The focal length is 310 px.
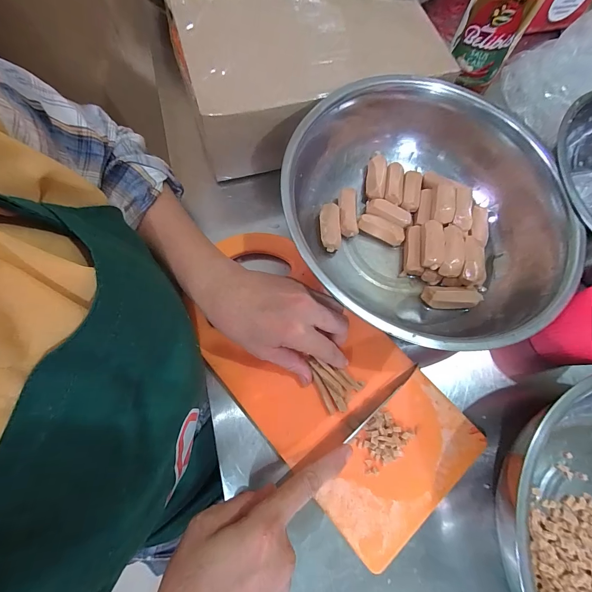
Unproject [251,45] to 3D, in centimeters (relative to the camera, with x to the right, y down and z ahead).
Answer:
(-3.9, -22.1, 27.8)

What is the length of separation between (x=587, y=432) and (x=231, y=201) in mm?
418

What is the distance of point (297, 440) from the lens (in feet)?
0.878

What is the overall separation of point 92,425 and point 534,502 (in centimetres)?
34.8

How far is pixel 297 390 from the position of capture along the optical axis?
0.281 metres

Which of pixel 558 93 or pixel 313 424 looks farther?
pixel 558 93

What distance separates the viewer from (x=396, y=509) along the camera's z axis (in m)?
0.252

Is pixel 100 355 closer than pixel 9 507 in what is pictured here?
No

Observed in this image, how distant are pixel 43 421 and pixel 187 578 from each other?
0.110m

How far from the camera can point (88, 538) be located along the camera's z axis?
0.505 ft

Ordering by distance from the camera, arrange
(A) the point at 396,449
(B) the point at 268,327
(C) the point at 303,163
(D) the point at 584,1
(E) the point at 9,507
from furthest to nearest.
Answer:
1. (D) the point at 584,1
2. (C) the point at 303,163
3. (A) the point at 396,449
4. (B) the point at 268,327
5. (E) the point at 9,507

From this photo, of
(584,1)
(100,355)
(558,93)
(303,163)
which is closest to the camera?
(100,355)

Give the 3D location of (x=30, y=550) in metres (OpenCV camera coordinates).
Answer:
(-0.115, 0.111, 0.134)

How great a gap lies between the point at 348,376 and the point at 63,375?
0.210m

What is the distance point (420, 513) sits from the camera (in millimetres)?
252

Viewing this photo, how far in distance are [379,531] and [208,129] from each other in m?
0.377

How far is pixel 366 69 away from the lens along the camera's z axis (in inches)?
11.96

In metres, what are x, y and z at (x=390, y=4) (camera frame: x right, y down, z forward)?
(0.097, -0.299, 0.327)

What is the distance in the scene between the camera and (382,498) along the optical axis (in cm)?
25.4

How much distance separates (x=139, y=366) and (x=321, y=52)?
1.016 feet

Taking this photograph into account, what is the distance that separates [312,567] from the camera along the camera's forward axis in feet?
0.807

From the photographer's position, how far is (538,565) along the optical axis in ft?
0.811

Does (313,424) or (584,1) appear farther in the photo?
(584,1)
